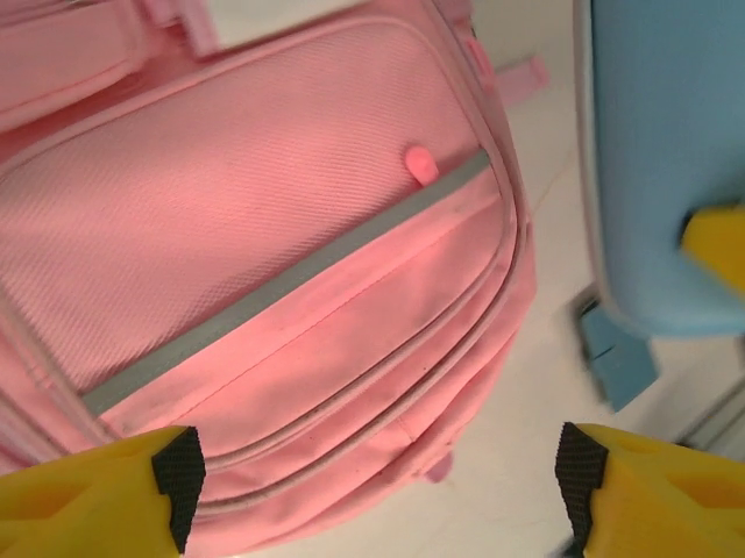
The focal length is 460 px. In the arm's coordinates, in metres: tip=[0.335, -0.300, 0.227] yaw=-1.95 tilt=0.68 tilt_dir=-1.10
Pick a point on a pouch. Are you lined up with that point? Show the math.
Pouch: at (664, 163)
Going straight down, the gripper lands at: (256, 375)
Error right in the image: about 0.119 m
Error up in the image: about 0.077 m
Image right, in the arm's axes = (cos(yaw), sin(yaw)) = (cos(-1.95), sin(-1.95)) = (-0.370, -0.929)
Image up, in the arm's axes = (-sin(yaw), cos(yaw)) = (0.929, -0.370)
Move = error right * image right + error up * image up = 0.119 * (-0.370, -0.929) + 0.077 * (0.929, -0.370) = (0.028, -0.139) m
Target = tip + move = (0.335, -0.300) + (0.028, -0.139) = (0.363, -0.439) m
Length of the move = sqrt(0.028^2 + (-0.139)^2) = 0.142 m
Lined up (within 0.02 m)? 0.142 >= 0.02, so no
